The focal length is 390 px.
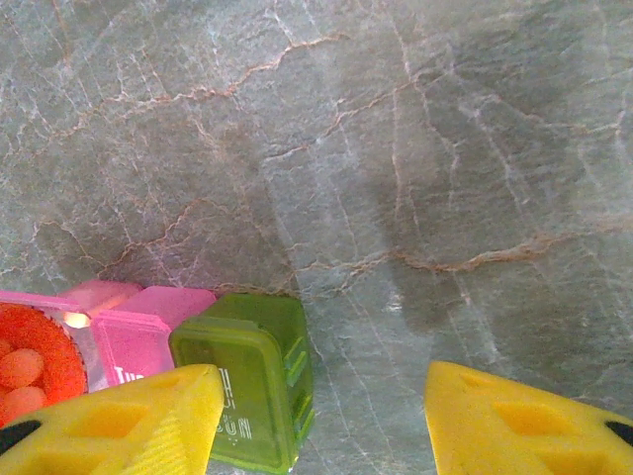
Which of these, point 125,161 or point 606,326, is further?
point 125,161

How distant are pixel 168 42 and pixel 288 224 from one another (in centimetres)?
5.4

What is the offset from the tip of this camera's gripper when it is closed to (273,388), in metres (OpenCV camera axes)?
(-0.011, 0.000, -0.004)

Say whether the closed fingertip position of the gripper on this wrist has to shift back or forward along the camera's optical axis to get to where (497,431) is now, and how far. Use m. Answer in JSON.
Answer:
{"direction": "back", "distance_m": 0.032}

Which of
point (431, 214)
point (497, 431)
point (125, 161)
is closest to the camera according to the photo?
point (497, 431)

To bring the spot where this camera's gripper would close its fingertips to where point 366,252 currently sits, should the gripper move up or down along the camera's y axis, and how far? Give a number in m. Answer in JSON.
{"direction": "up", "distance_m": 0.031}

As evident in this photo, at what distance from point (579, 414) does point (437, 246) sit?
0.040m

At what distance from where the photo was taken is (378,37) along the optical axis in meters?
0.078

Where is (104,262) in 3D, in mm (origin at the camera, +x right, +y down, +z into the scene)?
(-73, 10, 130)

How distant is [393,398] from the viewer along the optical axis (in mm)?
105

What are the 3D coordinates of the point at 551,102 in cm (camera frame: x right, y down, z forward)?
(4.3, -2.4, 7.1)

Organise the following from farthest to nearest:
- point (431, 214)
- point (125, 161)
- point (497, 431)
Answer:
point (125, 161)
point (431, 214)
point (497, 431)

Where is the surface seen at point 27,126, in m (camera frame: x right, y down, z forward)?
(-0.094, -0.035, 0.123)

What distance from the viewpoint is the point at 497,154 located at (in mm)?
77

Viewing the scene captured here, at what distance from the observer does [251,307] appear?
0.102 m

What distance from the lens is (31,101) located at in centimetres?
11.9

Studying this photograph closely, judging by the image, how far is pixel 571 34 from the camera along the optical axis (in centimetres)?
6.7

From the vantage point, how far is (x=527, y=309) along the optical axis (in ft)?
0.277

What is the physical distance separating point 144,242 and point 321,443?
8.3 centimetres

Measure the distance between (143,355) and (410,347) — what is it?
0.229ft

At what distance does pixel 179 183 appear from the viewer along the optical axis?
0.354 feet

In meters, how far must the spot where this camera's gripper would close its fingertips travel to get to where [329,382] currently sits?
0.019

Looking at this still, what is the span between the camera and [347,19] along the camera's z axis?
7.9 centimetres

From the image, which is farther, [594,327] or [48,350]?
[48,350]

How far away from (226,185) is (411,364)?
6.7 cm

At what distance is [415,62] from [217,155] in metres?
0.054

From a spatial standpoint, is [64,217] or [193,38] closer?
[193,38]
